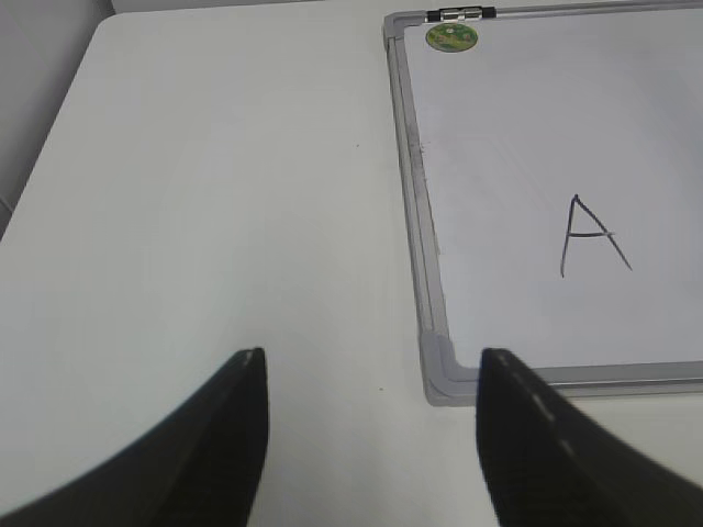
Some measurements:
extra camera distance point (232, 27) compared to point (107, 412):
278 mm
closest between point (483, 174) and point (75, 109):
Point (483, 174)
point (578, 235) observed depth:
414 mm
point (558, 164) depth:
461 mm
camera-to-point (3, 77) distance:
514 mm
